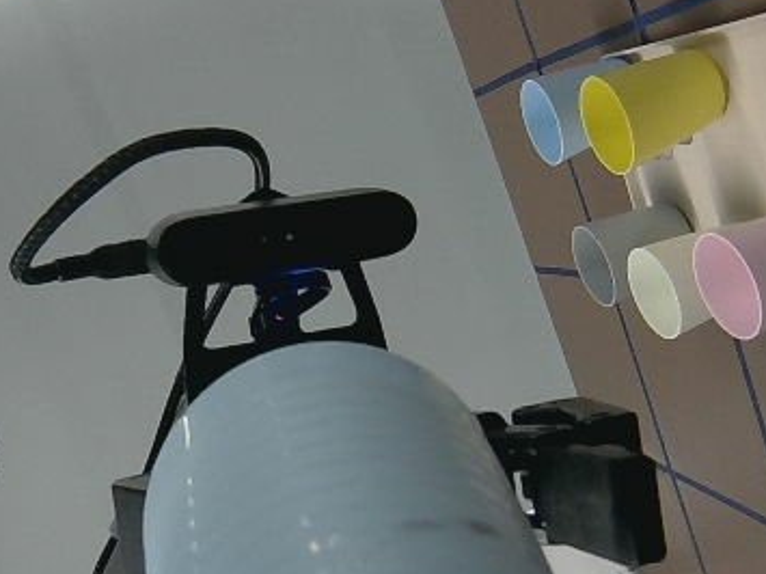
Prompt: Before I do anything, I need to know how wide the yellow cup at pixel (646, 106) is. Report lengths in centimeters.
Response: Somewhere near 6.5 centimeters.

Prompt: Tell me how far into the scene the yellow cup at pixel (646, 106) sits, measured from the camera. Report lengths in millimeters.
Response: Approximately 733 millimeters.

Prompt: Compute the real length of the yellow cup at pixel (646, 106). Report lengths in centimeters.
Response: My estimate is 10.4 centimeters.

